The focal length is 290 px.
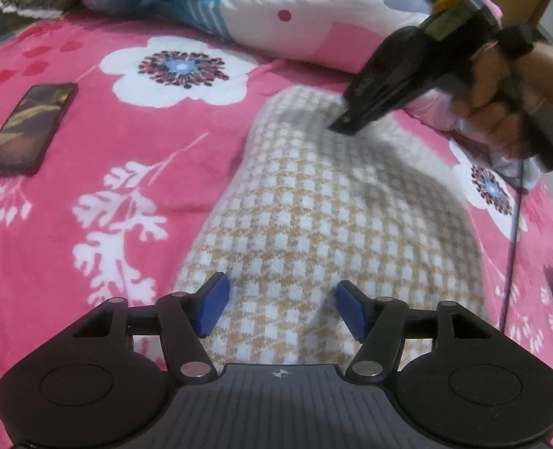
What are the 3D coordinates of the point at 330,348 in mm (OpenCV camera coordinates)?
(28, 65, 140)

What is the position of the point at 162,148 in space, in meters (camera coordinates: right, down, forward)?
(-0.114, -0.075, 0.266)

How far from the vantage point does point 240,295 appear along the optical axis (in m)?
0.141

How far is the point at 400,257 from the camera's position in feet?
0.545

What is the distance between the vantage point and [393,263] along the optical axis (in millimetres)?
163

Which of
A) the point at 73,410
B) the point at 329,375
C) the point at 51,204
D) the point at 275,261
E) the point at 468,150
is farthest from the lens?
the point at 468,150

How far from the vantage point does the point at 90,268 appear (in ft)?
0.582

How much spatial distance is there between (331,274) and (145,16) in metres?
0.632

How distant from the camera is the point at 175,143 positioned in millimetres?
276

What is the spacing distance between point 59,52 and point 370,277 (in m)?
0.556

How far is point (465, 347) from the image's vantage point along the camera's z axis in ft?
0.213

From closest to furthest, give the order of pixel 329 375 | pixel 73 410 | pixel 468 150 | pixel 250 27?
pixel 73 410
pixel 329 375
pixel 250 27
pixel 468 150

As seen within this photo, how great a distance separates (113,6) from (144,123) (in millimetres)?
378

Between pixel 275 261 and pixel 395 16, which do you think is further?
pixel 395 16

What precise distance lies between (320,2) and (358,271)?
386 mm

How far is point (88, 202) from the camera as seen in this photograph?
0.205 m

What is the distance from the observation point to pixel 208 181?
25.9 centimetres

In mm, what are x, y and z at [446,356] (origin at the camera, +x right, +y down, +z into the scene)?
(46, 37, 64)

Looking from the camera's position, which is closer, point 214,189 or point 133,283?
point 133,283

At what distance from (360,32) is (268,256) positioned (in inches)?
15.78

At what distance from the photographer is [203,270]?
15.3 centimetres

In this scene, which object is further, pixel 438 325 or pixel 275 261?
pixel 275 261

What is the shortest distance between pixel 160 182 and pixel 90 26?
487 mm
